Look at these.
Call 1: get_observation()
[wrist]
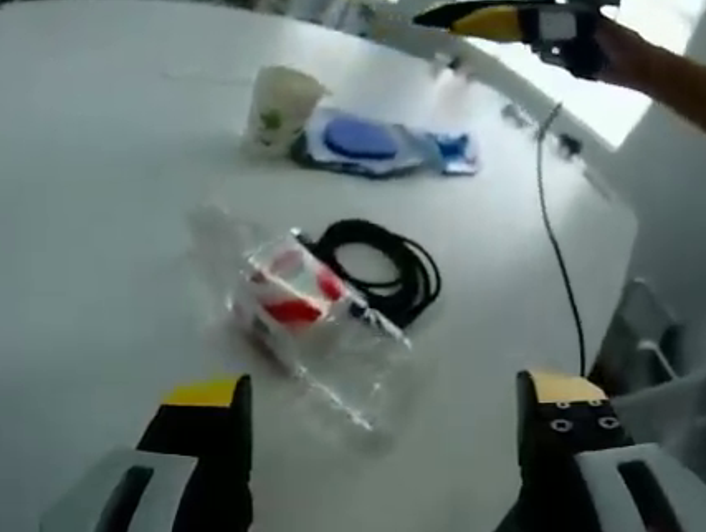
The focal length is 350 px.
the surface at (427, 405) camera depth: 9.0 in
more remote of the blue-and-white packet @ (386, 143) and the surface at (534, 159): the surface at (534, 159)
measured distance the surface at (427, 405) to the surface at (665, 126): 92.4 in
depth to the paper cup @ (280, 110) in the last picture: 12.1 in
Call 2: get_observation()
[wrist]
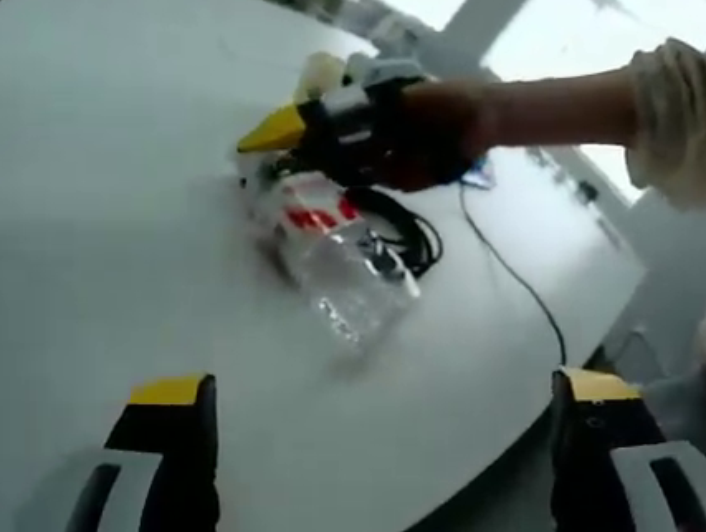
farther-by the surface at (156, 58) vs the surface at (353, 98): 3.5 in
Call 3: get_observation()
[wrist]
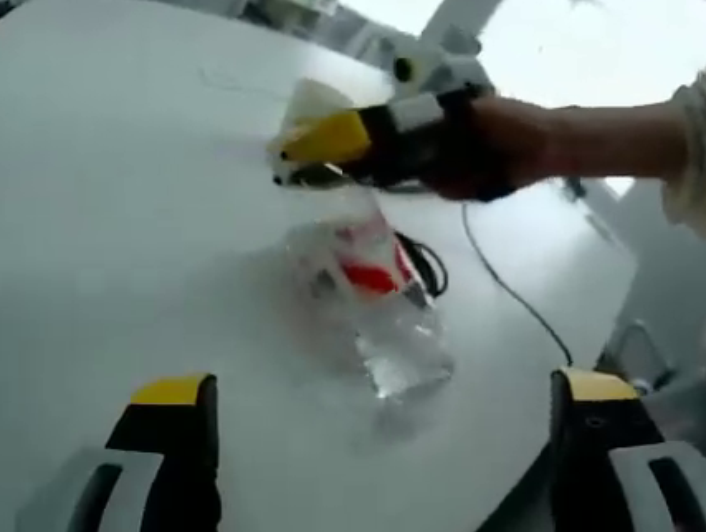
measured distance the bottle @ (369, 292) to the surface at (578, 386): 4.9 in
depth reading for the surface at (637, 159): 8.5 in
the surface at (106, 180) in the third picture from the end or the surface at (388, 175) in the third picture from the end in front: the surface at (106, 180) in the third picture from the end
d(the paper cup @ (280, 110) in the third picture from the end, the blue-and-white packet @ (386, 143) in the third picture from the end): 7.4 in
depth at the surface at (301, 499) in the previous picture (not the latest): 5.7 in
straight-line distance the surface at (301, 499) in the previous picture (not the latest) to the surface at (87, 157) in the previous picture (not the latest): 10.2 in
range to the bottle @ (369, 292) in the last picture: 7.9 in
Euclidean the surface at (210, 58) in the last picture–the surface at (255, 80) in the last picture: 3.9 in
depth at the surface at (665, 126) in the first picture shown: 53.9 in
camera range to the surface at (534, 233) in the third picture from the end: 20.1 in
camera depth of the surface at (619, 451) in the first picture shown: 2.1 in
